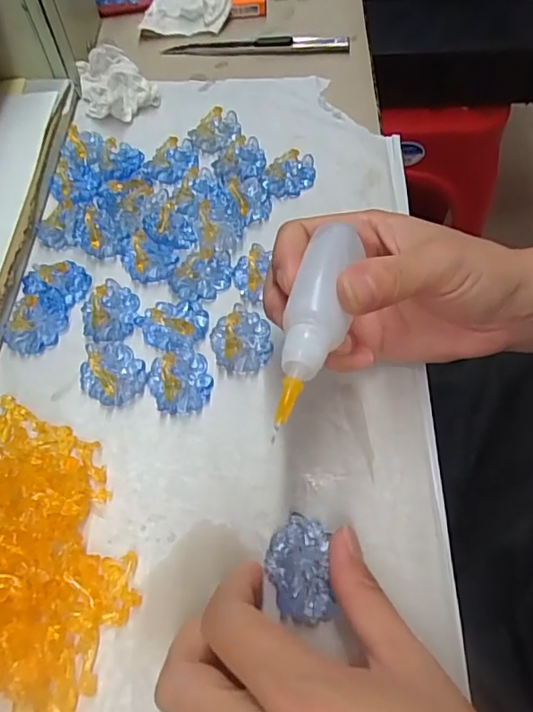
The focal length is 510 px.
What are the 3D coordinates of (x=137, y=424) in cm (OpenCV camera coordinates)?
(-6.3, 3.3, 24.6)

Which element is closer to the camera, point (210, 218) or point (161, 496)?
point (161, 496)

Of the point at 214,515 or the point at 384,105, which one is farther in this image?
the point at 384,105

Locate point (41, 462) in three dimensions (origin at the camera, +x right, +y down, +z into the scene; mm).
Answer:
(-102, 48, 229)

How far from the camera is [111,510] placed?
0.226m

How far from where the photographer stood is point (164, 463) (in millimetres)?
236

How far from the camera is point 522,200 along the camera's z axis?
1511 millimetres

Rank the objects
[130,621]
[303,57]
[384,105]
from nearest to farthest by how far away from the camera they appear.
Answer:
[130,621]
[303,57]
[384,105]

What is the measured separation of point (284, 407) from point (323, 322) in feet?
0.114

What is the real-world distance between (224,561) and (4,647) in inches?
3.37

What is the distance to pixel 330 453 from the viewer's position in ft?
0.786

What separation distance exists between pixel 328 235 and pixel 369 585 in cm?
13.1

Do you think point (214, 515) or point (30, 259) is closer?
point (214, 515)

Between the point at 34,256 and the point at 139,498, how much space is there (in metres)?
0.164

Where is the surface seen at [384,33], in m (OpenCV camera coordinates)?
(0.192, -0.524, 0.842)

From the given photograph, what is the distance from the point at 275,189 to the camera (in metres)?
0.316

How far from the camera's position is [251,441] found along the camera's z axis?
0.242 m

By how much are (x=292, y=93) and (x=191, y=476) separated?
278mm

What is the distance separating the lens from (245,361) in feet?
0.836

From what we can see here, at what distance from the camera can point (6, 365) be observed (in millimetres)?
262

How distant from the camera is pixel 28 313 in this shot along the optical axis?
268 mm

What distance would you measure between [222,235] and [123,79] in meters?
0.160

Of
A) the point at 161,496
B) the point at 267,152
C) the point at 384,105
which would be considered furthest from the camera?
the point at 384,105
